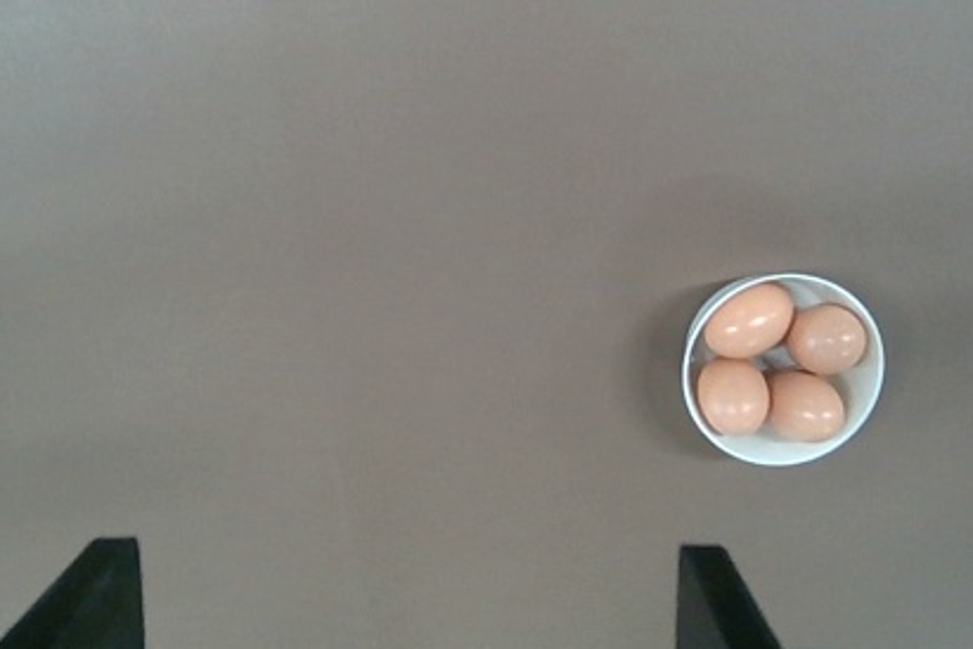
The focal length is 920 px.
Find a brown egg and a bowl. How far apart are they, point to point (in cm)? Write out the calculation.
Brown egg: at (751, 320), depth ~ 53.5 cm
Bowl: at (858, 384), depth ~ 53.8 cm
Offset in the image plane ~ 7.5 cm
Depth offset = 53.8 - 53.5 = 0.3 cm
Total distance = sqrt(offset in the image plane**2 + depth offset**2) = sqrt(7.5**2 + 0.3**2) = 7.5 cm
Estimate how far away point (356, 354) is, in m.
0.585
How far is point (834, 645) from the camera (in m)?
0.619
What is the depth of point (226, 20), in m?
0.546
